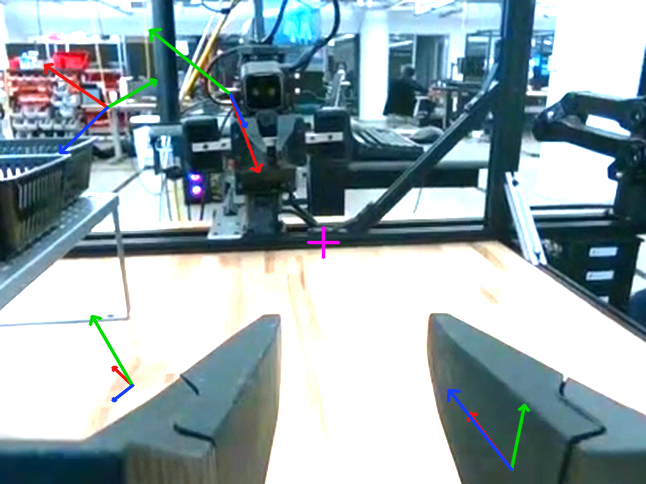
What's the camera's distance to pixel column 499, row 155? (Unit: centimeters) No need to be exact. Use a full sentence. From where the picture was taken, pixel column 499, row 155 is about 76 cm away.
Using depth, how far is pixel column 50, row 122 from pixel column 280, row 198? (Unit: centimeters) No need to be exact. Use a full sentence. Pixel column 50, row 122 and pixel column 280, row 198 sit about 400 cm from each other.
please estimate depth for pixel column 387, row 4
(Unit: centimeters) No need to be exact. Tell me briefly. Pixel column 387, row 4 is at a depth of 371 cm.
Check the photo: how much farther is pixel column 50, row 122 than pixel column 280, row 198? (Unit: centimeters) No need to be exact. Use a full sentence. The additional distance from the camera to pixel column 50, row 122, beyond pixel column 280, row 198, is 327 cm.
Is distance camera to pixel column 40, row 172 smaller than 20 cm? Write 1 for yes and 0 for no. 0
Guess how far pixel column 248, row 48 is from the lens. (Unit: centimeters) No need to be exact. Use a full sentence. Pixel column 248, row 48 lies at roughly 59 cm from the camera.
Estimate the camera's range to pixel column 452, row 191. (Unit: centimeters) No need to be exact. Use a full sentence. The camera sees pixel column 452, row 191 at a depth of 107 cm.
